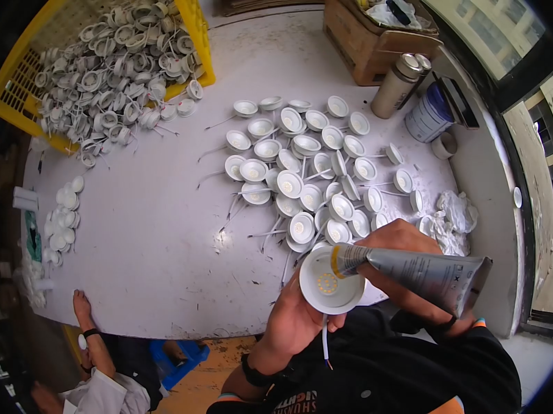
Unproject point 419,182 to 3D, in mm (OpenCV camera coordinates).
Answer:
(451, -76, 555)

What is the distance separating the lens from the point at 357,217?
0.502 metres

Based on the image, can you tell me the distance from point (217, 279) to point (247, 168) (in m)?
0.306

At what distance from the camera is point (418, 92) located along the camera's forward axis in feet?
1.933

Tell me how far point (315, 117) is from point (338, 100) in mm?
108

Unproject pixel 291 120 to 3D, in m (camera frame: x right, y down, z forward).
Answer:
(0.041, -0.240, 0.557)

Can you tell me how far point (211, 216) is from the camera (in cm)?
56.1

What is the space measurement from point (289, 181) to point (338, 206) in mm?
136

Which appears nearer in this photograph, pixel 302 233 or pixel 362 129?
pixel 302 233

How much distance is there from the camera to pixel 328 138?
567 mm

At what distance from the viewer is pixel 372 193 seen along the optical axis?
1.742 ft

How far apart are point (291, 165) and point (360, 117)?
262mm

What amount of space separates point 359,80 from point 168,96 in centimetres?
66.1

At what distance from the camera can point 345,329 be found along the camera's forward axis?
1.129ft

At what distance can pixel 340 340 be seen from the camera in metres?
0.316

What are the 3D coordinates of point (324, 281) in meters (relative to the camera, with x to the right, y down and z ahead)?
(0.052, 0.081, 0.216)

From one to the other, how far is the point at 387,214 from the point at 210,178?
511 millimetres

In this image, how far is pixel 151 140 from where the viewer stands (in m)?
0.612

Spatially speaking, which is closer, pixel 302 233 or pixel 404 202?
pixel 302 233

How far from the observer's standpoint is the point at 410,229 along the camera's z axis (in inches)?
6.41
